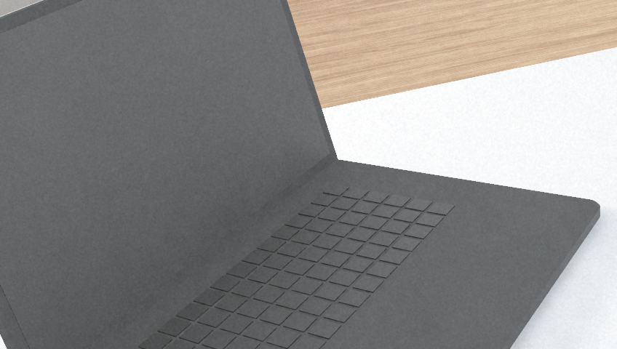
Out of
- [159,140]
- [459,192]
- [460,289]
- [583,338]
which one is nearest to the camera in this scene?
[583,338]

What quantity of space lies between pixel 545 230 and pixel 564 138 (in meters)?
0.186

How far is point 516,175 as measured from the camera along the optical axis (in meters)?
0.793

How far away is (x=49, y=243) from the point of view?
0.592 m

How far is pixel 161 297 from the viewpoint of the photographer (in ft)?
2.178

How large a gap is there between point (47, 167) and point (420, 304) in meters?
0.255

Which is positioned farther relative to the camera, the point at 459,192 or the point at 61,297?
the point at 459,192

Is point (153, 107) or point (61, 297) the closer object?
point (61, 297)

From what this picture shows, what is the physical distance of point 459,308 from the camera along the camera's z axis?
61.0 cm

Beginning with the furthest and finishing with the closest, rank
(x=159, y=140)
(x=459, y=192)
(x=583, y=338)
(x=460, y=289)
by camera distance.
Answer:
1. (x=459, y=192)
2. (x=159, y=140)
3. (x=460, y=289)
4. (x=583, y=338)

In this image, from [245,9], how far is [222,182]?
0.142 m

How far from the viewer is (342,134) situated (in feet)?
3.003

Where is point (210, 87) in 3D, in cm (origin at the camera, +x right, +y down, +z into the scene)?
(-7.4, -6.6, 71.5)

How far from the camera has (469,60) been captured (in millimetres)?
3715

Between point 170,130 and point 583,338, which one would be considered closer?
point 583,338

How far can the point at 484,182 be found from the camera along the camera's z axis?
78.9 centimetres

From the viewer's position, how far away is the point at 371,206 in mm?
747

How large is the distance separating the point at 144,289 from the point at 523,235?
27.2 centimetres

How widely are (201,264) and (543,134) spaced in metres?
0.349

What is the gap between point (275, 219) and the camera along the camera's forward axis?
2.457ft

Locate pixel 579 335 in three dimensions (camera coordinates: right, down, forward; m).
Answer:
(0.169, 0.100, 0.589)

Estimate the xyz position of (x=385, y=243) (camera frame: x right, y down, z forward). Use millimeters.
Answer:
(56, 50, 694)

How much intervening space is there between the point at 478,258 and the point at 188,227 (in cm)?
20.9
